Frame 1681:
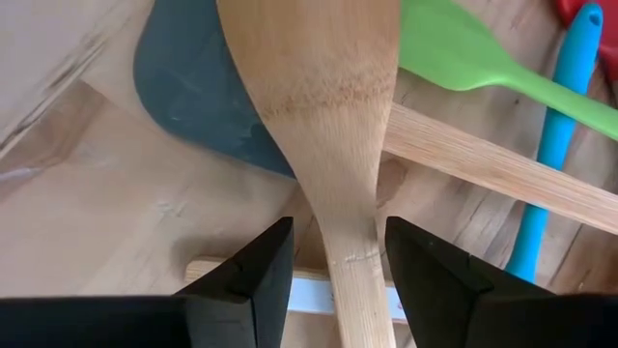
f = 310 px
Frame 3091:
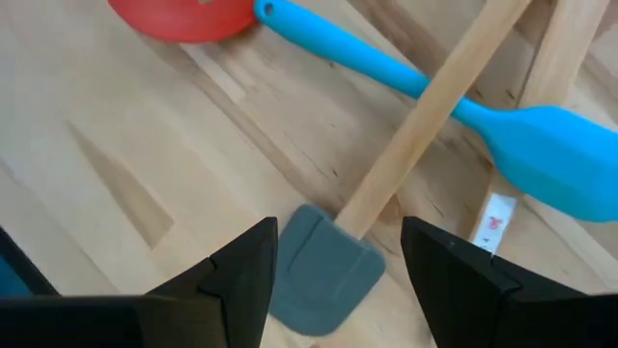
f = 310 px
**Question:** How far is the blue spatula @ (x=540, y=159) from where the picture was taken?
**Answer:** Approximately 13.6 cm.

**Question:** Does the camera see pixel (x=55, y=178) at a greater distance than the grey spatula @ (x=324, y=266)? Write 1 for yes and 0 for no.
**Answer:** 1

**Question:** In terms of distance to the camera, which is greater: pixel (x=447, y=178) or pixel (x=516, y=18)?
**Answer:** Pixel (x=447, y=178).

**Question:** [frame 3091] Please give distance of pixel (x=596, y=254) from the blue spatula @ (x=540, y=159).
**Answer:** Approximately 7.1 cm.

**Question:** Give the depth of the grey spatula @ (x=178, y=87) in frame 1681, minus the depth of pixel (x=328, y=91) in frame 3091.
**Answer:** -7.2 cm.

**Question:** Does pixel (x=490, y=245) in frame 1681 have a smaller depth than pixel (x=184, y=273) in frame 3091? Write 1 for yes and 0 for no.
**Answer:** 0

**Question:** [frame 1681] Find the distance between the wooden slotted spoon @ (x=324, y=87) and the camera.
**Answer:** Approximately 10.0 cm.

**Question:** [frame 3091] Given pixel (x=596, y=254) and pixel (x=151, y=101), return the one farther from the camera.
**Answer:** Pixel (x=151, y=101).

